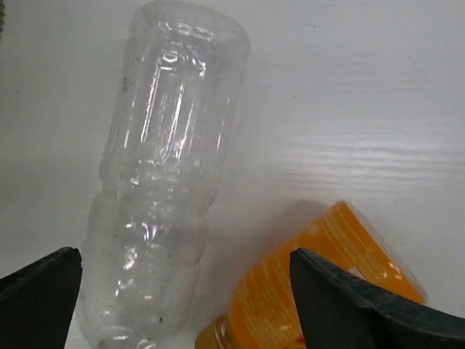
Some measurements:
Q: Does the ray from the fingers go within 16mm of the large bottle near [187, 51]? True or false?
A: False.
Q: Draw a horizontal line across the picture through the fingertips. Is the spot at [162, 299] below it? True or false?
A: True.
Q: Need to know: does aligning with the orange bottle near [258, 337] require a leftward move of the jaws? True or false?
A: False.
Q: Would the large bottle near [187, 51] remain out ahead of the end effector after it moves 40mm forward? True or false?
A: True.
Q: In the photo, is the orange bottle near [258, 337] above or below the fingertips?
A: Below.
